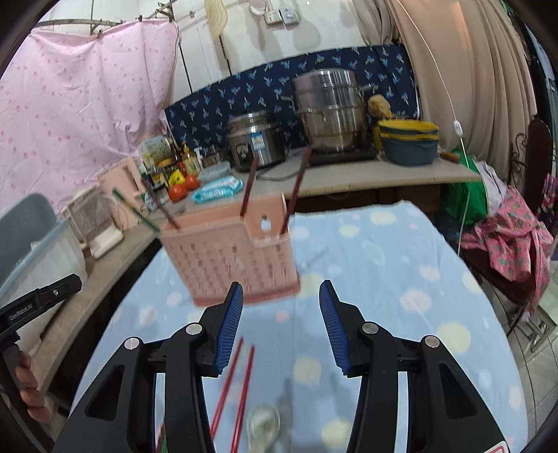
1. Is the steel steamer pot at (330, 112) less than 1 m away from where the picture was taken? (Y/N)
Y.
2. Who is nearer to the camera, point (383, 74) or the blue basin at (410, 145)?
blue basin at (410, 145)
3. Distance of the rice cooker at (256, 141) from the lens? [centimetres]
85.5
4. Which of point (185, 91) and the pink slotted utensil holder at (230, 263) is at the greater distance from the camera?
point (185, 91)
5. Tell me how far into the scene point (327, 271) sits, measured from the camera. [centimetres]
35.4
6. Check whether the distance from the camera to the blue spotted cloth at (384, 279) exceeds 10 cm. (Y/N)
Y.
